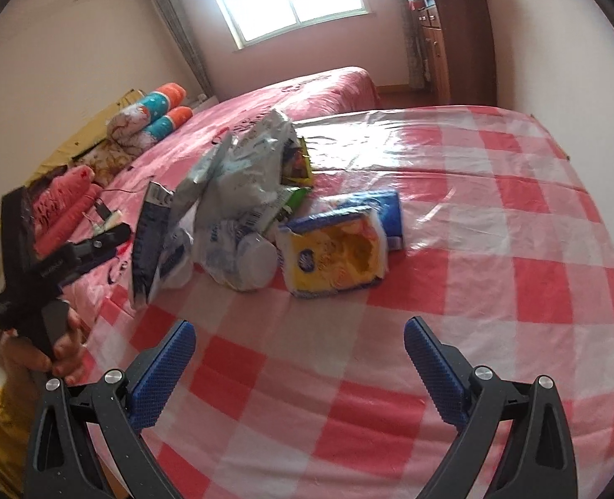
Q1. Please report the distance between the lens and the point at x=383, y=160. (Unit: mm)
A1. Close to 279mm.

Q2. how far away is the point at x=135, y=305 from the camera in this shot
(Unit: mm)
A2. Roughly 222mm from the viewpoint.

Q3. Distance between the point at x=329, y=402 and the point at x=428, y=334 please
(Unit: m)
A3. Looks like 0.085m.

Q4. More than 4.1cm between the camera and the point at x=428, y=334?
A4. Yes.

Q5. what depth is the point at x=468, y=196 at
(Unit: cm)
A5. About 20.6cm from the camera.

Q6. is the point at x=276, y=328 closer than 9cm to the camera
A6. No.

